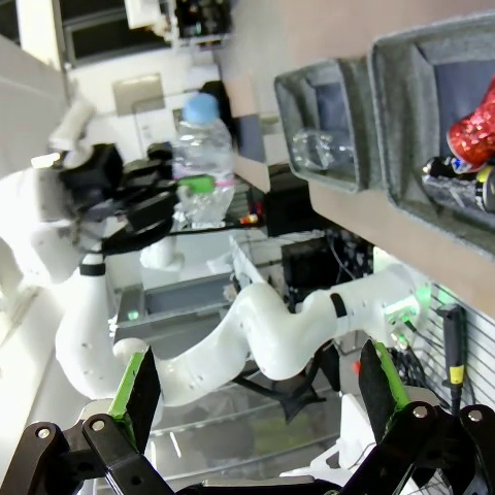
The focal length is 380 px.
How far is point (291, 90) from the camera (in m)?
0.747
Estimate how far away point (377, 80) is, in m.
0.412
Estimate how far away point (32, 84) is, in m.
3.787
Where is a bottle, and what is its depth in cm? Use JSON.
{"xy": [202, 169], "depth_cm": 39.8}
